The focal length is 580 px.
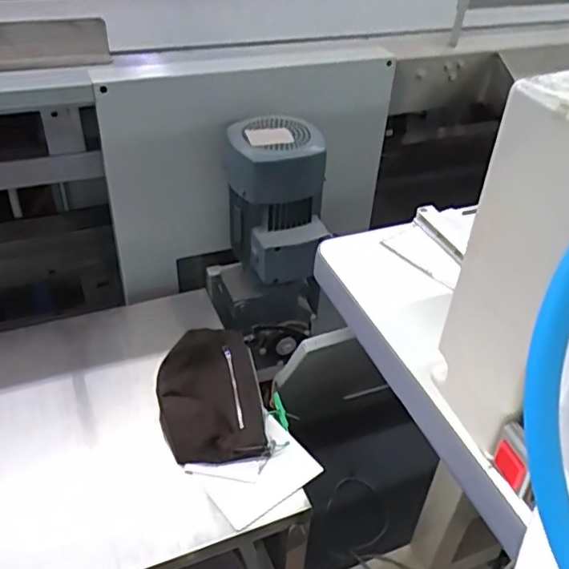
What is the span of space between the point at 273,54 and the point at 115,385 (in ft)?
2.147

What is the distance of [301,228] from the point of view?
36.89 inches

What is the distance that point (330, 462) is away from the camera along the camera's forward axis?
4.377ft

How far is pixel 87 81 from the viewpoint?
2.851 ft

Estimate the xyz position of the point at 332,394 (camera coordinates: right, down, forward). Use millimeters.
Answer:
(98, 226, 1193)

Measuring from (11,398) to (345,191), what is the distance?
28.46 inches

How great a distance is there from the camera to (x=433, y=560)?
3.289ft

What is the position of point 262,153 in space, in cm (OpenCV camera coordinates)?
(-3.3, -19.4, 86.0)

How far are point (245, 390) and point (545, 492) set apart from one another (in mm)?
722

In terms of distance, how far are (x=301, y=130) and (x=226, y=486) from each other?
546 millimetres

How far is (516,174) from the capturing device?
175 millimetres

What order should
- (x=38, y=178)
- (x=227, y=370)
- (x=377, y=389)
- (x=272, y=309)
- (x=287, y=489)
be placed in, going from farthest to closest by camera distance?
(x=377, y=389)
(x=272, y=309)
(x=38, y=178)
(x=227, y=370)
(x=287, y=489)

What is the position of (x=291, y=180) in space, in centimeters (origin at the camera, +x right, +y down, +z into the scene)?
(1.1, -16.1, 90.2)

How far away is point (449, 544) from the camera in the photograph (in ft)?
3.302

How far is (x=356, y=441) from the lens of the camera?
1.352 meters

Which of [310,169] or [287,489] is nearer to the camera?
[287,489]

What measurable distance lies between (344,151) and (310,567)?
772mm

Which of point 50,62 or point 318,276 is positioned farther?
point 50,62

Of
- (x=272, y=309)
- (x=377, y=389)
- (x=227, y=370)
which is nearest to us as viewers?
(x=227, y=370)

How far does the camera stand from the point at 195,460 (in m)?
0.748

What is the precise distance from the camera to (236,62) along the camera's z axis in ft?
3.369

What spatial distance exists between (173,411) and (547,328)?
70.4 cm
